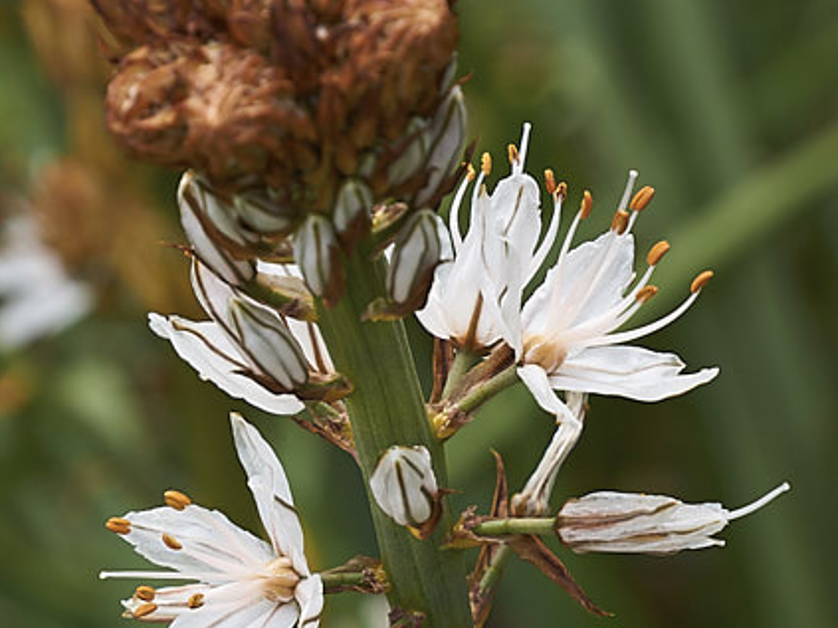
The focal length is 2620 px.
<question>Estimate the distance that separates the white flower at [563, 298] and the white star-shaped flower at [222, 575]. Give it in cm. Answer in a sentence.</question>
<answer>Taking depth into account, the white flower at [563, 298] and the white star-shaped flower at [222, 575] are 5.8 cm apart.</answer>
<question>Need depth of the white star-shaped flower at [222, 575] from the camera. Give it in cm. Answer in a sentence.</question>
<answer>The depth of the white star-shaped flower at [222, 575] is 34.5 cm.</answer>
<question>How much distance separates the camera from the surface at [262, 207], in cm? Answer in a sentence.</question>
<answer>Looking through the camera, the surface at [262, 207] is about 32.0 cm away.</answer>
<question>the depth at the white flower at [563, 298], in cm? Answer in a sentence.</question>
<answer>Along the camera's viewing axis, the white flower at [563, 298] is 34.5 cm out.</answer>
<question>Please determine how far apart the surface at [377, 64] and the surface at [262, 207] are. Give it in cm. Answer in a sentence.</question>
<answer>The real-world distance between the surface at [377, 64] and the surface at [262, 207] is approximately 2.4 cm.</answer>
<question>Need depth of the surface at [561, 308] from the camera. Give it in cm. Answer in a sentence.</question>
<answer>In camera coordinates, the surface at [561, 308] has a depth of 34.5 cm.</answer>
